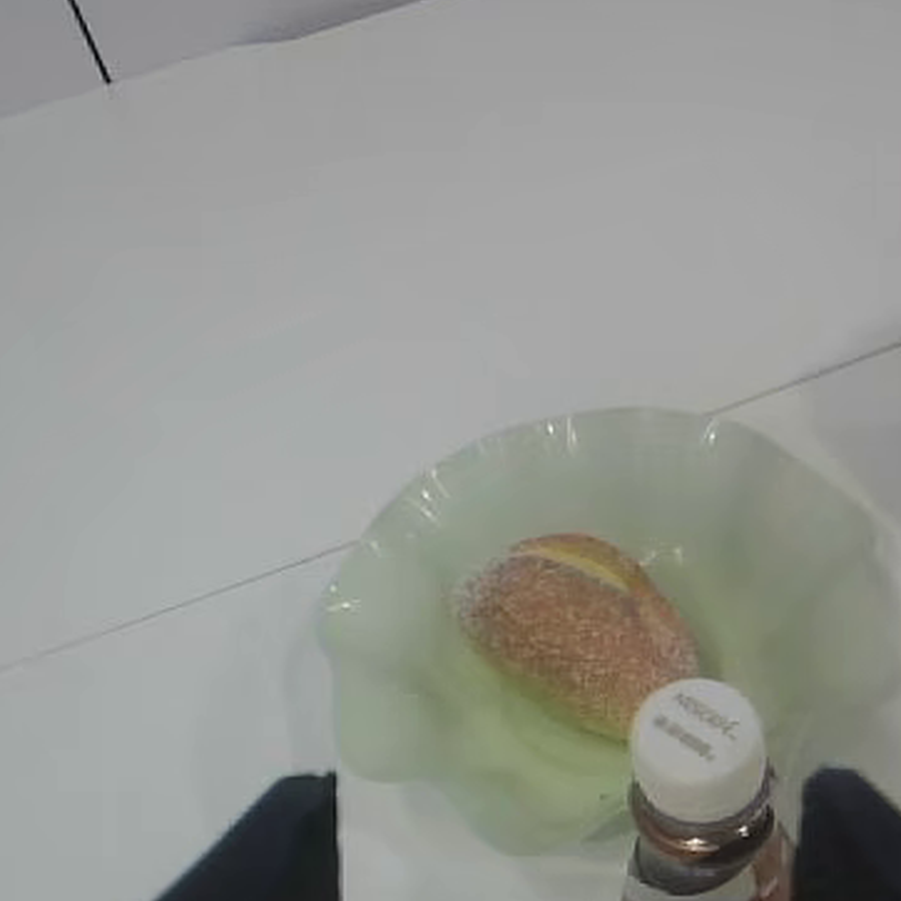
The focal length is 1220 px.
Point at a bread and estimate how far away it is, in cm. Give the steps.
Position in the image: (558, 613)
Edges: (522, 680), (643, 572)
Apparent size = √((643 - 522)² + (680 - 572)²) = 162 px
True size ≈ 6.2 cm
Depth = focal length × true size / apparent size = 1220 × 6.2 / 162 = 46.7 cm
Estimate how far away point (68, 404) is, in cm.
70.6
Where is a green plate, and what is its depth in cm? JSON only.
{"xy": [752, 541], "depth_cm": 51.0}
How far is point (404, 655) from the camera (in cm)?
49.9
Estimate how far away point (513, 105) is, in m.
0.856
